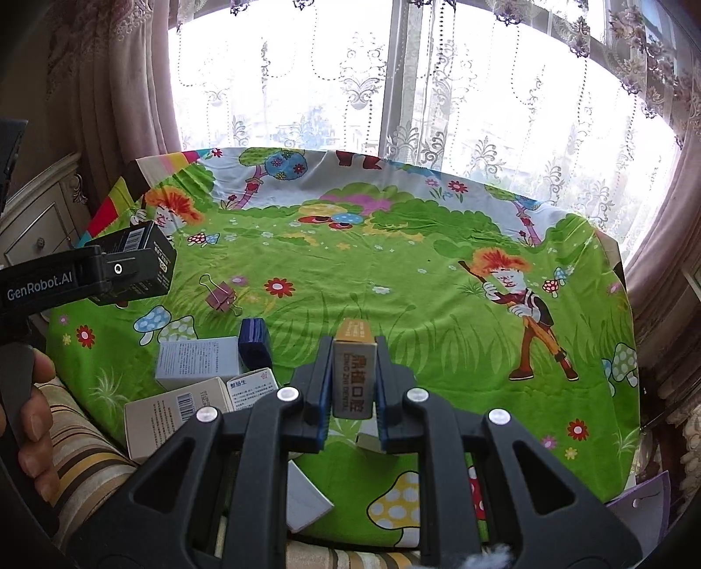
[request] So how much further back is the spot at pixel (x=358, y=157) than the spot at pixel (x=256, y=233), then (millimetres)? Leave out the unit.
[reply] 146
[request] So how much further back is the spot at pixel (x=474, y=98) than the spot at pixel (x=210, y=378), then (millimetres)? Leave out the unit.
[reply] 292
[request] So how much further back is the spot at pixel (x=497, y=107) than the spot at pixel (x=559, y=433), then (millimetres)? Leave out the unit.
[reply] 293
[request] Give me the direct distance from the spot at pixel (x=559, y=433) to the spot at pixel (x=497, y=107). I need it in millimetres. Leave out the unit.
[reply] 637
